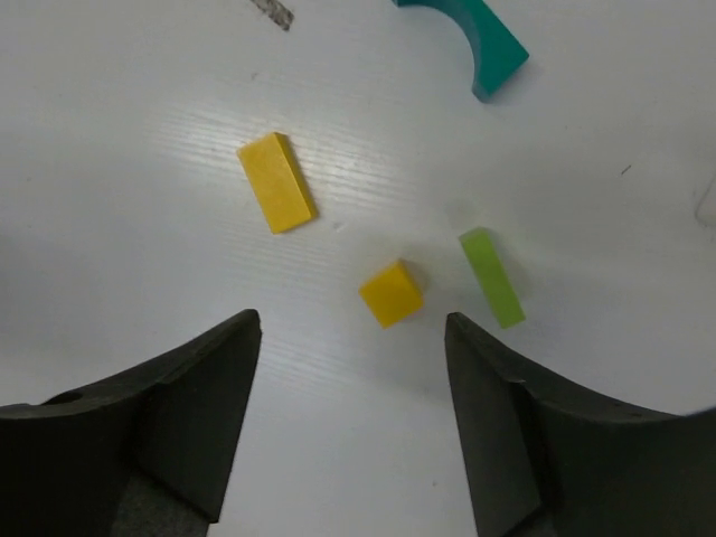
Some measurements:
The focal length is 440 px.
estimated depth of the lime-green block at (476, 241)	9 in
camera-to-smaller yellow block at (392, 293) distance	9 in
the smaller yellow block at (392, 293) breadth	1 in
